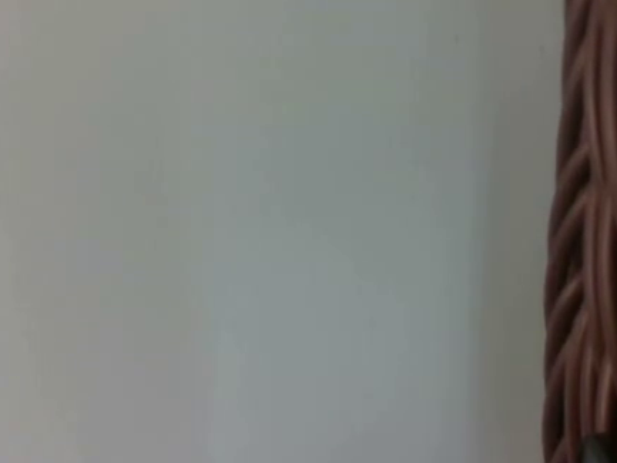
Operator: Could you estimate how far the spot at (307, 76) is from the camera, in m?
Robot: Its depth is about 0.256 m.
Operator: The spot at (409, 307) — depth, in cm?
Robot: Roughly 28.4 cm.
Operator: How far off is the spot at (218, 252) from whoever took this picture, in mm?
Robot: Looks like 255 mm.
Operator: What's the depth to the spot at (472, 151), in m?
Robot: The spot at (472, 151) sits about 0.283 m away.
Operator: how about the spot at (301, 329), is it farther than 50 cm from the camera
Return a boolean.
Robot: false
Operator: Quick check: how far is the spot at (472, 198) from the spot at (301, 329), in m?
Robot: It comes to 0.072 m.
